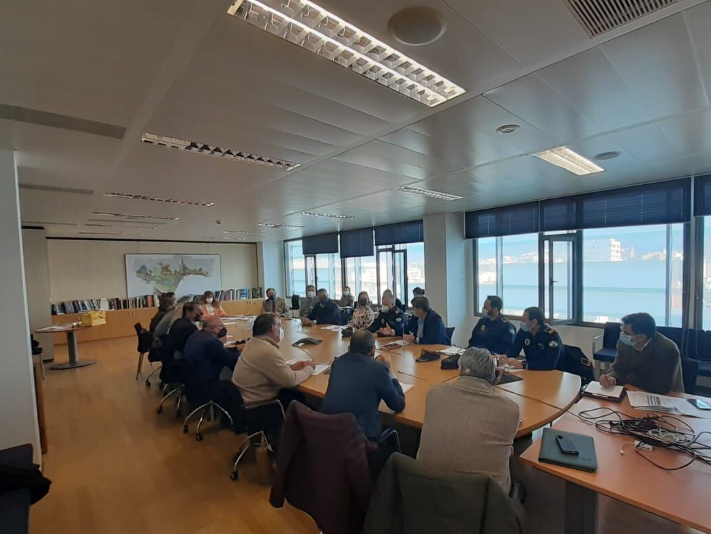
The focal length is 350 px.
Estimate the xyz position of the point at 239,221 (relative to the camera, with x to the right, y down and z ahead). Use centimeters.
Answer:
(-251, -95, 821)

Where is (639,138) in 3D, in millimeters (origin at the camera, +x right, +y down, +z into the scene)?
(2565, -1145, 3041)

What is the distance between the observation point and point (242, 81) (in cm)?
219

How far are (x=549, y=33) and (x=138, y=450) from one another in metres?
4.74

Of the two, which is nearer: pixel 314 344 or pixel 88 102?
pixel 88 102

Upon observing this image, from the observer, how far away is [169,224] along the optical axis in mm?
8426

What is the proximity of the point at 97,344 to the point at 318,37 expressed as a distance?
10507mm

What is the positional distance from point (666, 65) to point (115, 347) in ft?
35.8

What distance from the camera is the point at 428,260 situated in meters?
7.45

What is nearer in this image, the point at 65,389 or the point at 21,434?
the point at 21,434

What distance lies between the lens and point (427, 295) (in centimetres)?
742

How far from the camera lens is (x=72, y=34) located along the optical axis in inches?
69.4

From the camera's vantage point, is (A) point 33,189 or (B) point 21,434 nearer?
(B) point 21,434

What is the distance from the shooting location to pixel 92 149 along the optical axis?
10.9ft

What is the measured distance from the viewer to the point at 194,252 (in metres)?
12.1

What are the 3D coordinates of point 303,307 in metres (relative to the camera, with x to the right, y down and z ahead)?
(-1.26, 1.08, 9.08)

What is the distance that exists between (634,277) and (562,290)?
1.07m

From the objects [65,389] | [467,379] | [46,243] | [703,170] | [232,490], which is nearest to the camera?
[467,379]

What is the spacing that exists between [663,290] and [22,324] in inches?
297

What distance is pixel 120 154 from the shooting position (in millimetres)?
3503

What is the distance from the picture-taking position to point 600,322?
544 cm

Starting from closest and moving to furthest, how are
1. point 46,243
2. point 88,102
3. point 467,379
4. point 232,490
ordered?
point 467,379 < point 88,102 < point 232,490 < point 46,243

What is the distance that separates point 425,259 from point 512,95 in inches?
211
